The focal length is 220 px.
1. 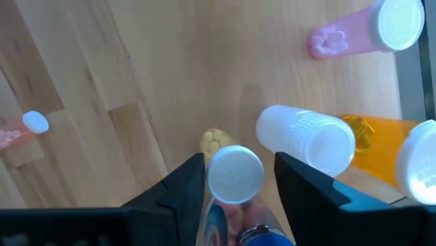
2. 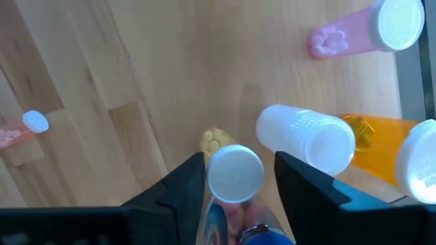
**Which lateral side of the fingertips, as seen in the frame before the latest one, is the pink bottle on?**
Left

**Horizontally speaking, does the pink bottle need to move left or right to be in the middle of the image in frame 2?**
Right

